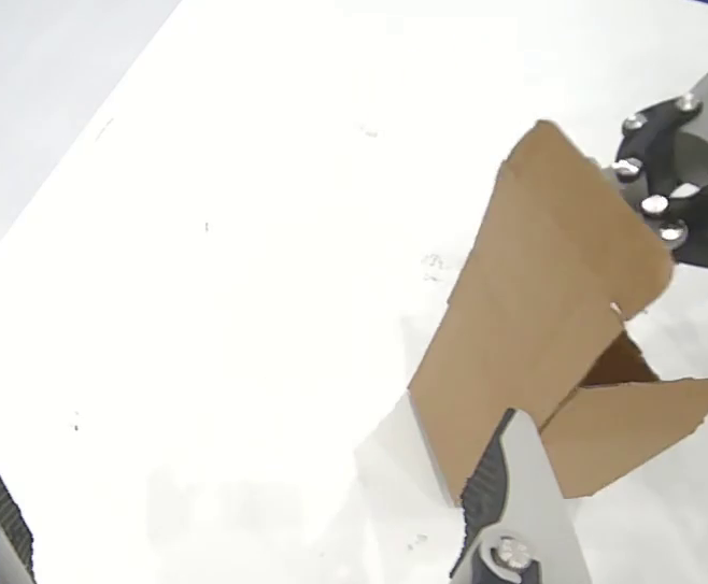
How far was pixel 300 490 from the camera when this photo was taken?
288mm

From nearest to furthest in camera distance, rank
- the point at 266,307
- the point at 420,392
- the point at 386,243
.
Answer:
the point at 420,392 < the point at 266,307 < the point at 386,243

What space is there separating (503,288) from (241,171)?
0.858ft

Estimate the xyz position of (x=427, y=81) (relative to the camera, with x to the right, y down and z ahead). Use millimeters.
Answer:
(59, -178, 502)

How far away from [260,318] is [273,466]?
103mm

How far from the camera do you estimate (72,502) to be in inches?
10.27

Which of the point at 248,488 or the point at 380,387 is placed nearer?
the point at 248,488

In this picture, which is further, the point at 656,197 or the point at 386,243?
the point at 386,243

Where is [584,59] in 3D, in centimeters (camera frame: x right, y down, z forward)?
(19.7, -20.0, 53.8)

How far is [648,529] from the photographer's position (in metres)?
0.307

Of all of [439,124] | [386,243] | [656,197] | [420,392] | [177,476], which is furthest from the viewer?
[439,124]

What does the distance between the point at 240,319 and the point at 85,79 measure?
1.547 meters

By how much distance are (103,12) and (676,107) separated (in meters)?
1.946

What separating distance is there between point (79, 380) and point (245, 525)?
14.5cm

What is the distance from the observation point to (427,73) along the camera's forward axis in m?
0.507

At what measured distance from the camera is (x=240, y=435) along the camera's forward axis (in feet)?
0.991

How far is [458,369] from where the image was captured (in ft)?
0.881

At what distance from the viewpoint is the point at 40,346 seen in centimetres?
31.4

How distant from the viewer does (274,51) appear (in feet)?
1.664

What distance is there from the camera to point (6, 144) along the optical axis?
136.2cm

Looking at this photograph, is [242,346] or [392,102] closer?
[242,346]

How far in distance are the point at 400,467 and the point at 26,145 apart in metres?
1.516

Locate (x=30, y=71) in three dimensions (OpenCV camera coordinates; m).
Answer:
(-0.985, -0.702, 1.532)
